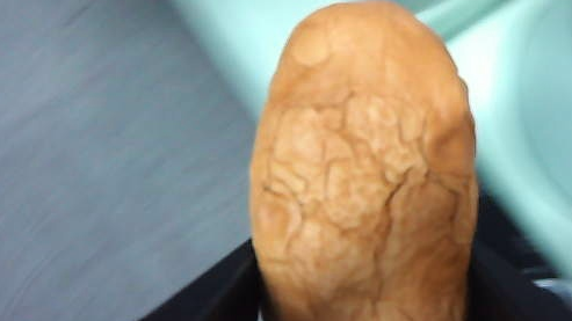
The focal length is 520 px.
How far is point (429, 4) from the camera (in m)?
0.248
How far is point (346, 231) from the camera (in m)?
0.103
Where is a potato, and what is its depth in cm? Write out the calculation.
Position in the image: (364, 182)
Edges: (250, 204), (476, 204)
Apparent span = 476 - 250 = 226 px
Real span: about 4.9 cm
Distance = focal length * real span / apparent span = 520 * 4.9 / 226 = 11.3 cm
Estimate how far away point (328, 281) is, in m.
0.103
